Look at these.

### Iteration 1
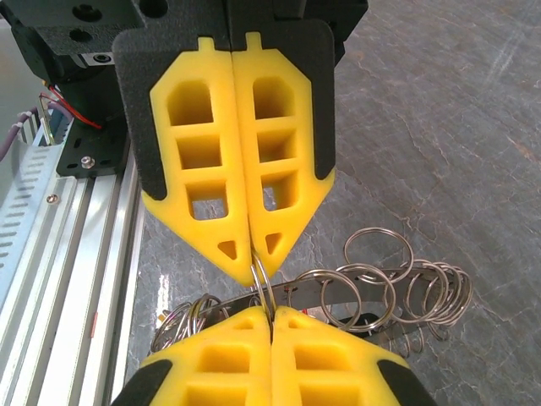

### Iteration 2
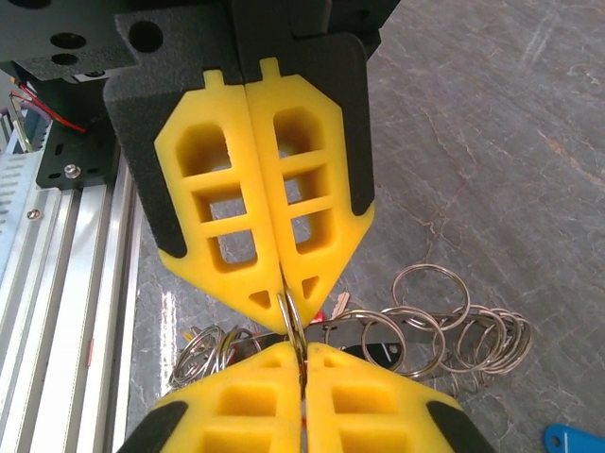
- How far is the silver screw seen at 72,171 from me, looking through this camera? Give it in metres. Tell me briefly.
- Around 0.335 m.
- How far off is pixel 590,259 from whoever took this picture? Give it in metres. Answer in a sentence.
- Its depth is about 0.287 m.
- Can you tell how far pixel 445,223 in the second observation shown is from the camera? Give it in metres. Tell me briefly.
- Maybe 0.310 m.
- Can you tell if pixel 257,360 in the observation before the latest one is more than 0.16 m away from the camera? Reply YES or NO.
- NO
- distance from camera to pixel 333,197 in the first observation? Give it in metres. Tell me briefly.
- Depth: 0.318 m.
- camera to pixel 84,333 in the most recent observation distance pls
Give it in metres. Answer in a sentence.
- Its depth is about 0.268 m.
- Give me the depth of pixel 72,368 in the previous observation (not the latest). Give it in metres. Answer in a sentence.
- The camera is 0.239 m from pixel 72,368 in the previous observation (not the latest).
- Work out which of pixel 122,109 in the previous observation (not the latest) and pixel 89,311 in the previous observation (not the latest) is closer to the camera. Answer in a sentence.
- It looks like pixel 89,311 in the previous observation (not the latest) is nearer.
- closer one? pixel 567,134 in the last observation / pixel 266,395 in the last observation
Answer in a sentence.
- Pixel 266,395 in the last observation is nearer the lens.
